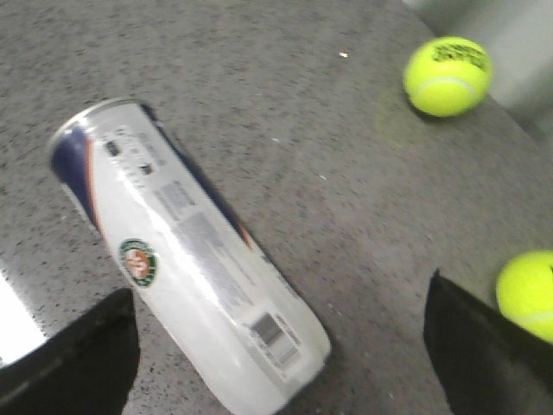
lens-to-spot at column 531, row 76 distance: 370 mm
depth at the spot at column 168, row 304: 231 mm
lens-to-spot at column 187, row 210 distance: 241 mm
